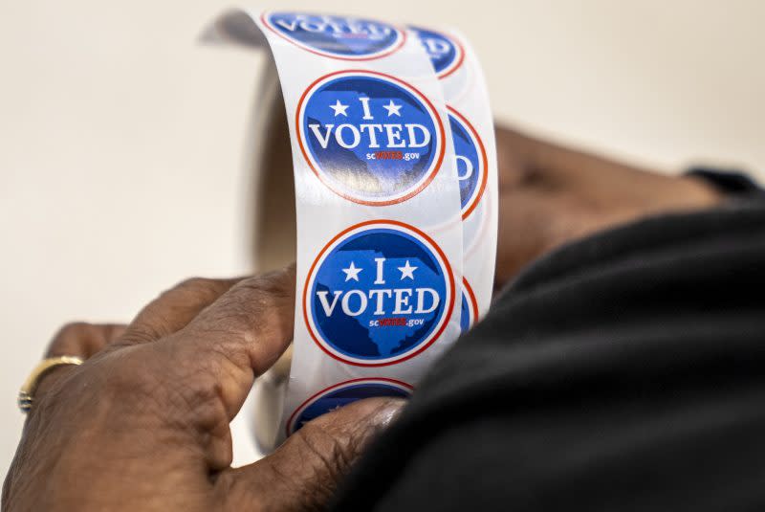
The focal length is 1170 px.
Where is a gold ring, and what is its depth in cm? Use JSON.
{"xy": [37, 376], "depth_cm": 36.9}
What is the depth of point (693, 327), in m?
0.272
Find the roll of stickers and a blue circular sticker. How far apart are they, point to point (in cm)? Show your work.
Roll of stickers: at (371, 201), depth ≈ 35.3 cm
Blue circular sticker: at (378, 294), depth ≈ 35.3 cm
Offset across the image ≈ 2.8 cm
Depth offset = 35.3 - 35.3 = 0.0 cm
Straight-line distance = √(offset across the image² + depth offset²) = √(2.8² + 0.0²) = 2.8 cm
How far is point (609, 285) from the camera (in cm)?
27.9
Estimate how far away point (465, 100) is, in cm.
37.3
